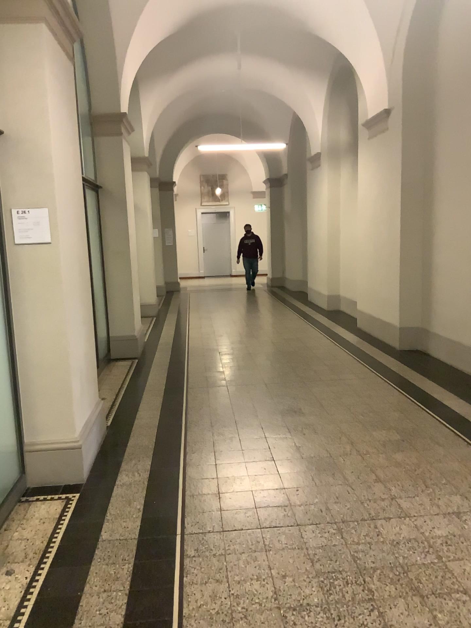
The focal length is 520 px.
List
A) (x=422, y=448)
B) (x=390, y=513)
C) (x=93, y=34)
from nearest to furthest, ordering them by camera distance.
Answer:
(x=390, y=513), (x=422, y=448), (x=93, y=34)

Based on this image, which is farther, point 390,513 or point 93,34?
point 93,34

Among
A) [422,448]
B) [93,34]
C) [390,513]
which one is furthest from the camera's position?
[93,34]

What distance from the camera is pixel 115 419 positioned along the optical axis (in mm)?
4402

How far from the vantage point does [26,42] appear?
3002 mm

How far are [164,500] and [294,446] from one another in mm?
1116

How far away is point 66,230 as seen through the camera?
322cm

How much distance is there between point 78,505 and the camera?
3.04 meters

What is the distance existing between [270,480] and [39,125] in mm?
2546

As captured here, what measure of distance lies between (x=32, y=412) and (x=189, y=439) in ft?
3.91

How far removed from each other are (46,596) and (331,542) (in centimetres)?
134

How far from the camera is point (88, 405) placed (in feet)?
12.2

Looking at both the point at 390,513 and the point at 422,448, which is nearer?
the point at 390,513

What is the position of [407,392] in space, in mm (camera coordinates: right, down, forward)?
(1586, 784, 4797)

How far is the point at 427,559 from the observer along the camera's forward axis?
2438 mm

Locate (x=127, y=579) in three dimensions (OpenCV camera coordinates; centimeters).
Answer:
(-49, 124, 238)

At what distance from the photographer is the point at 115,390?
4.65m

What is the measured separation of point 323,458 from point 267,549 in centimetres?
109

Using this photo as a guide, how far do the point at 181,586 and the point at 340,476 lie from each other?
1330mm

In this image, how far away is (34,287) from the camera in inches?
126

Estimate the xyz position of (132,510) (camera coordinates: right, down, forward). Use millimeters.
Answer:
(-576, 1148, 2951)

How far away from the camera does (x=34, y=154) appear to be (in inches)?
121
